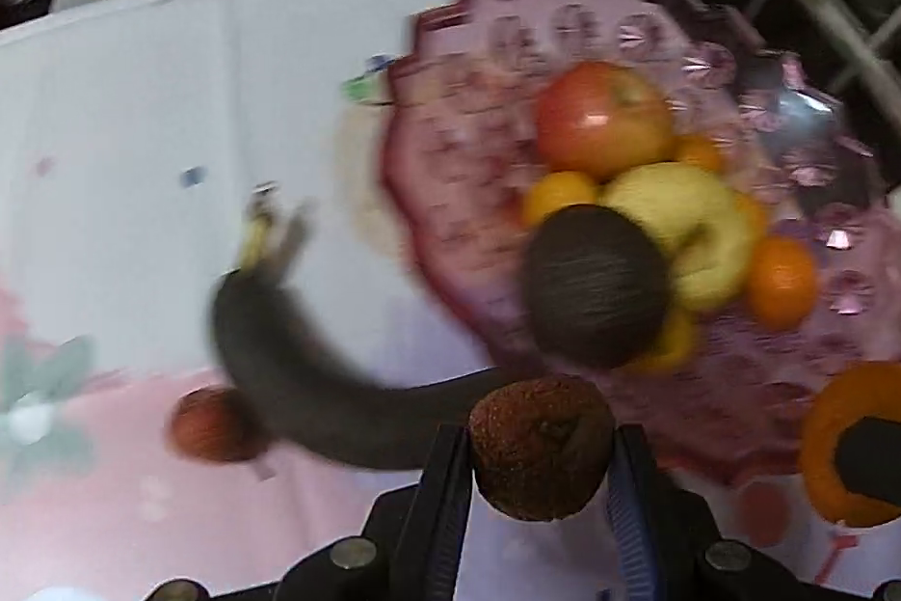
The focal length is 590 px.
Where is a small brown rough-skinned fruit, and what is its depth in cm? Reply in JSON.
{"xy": [540, 447], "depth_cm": 11.0}
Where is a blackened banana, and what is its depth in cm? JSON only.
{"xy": [304, 355], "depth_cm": 21.2}
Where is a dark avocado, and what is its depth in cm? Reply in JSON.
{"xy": [595, 285], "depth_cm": 18.8}
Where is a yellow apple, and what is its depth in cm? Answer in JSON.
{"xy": [684, 230], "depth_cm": 23.6}
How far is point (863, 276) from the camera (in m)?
0.282
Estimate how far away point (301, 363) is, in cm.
20.8
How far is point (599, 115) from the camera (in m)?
0.260
